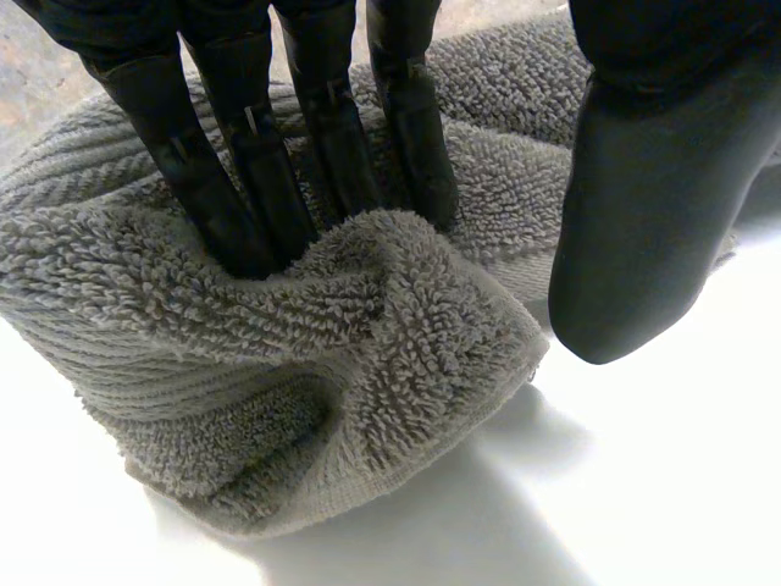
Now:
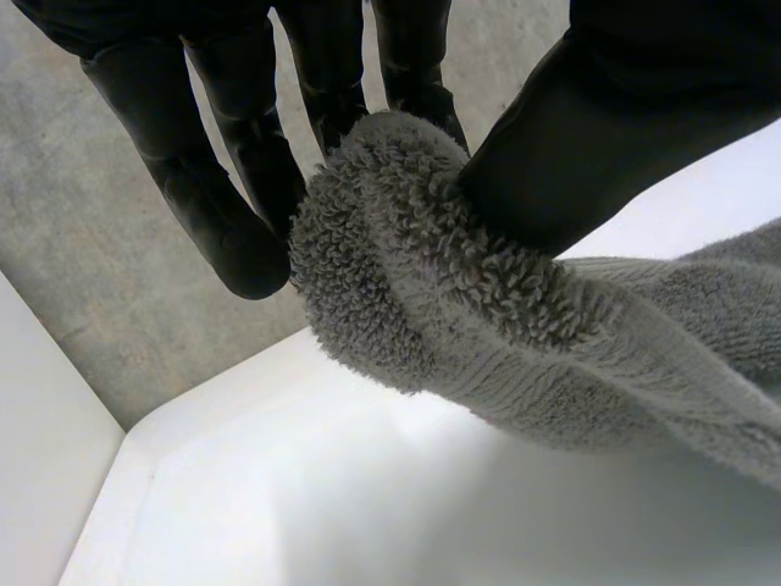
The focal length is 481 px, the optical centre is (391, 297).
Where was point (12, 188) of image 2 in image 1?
out of view
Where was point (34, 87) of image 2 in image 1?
out of view
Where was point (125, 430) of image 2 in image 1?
out of view
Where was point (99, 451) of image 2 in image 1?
out of view
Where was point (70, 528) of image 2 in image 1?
out of view
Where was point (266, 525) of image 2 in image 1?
out of view
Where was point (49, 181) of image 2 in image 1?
out of view
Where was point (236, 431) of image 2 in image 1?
out of view
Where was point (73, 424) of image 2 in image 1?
out of view
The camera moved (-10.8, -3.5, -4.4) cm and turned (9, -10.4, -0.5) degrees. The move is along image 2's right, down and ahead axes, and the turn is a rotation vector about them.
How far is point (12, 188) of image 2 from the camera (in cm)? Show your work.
Match in image 1: out of view, so can't triangulate
Depth ≈ 53.8 cm
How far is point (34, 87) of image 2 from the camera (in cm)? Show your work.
Match in image 1: out of view, so can't triangulate
Depth ≈ 52.3 cm
